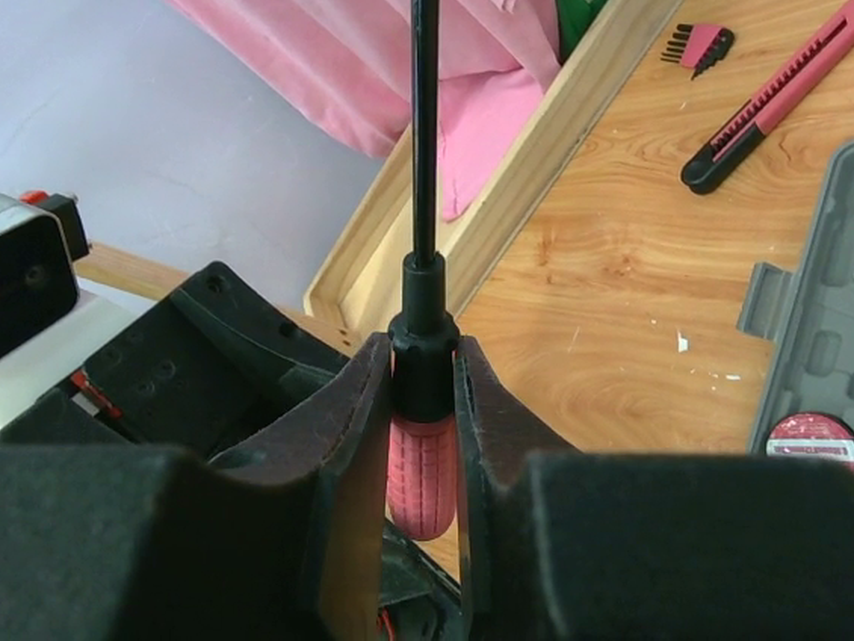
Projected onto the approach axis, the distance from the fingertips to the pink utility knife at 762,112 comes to 25 cm.
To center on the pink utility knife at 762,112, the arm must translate right.
